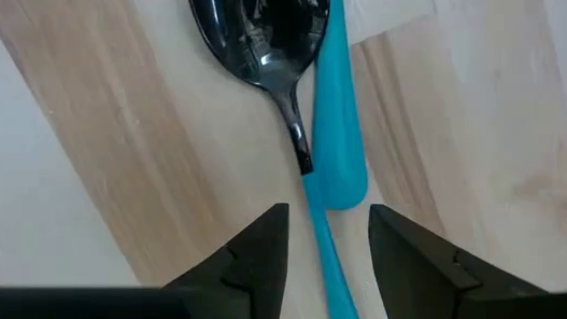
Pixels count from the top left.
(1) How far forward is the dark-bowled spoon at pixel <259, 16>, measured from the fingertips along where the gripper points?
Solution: 2.0 cm.
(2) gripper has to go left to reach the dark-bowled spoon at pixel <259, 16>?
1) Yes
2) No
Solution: 1
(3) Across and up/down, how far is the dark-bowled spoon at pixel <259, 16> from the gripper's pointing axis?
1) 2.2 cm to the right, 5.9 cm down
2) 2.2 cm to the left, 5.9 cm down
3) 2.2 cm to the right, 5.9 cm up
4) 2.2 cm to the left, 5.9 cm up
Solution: 4
